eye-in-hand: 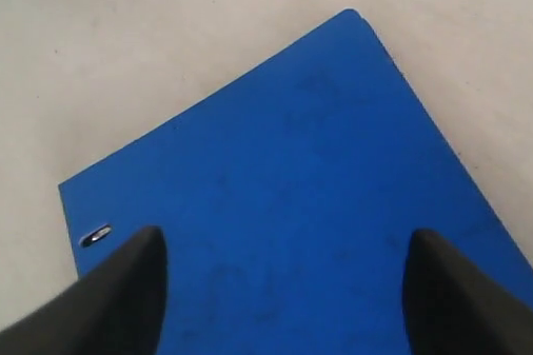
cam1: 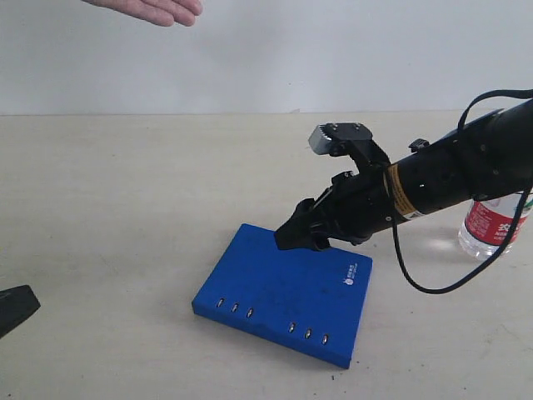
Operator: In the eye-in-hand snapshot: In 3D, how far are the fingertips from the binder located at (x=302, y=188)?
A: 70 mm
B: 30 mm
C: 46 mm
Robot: A
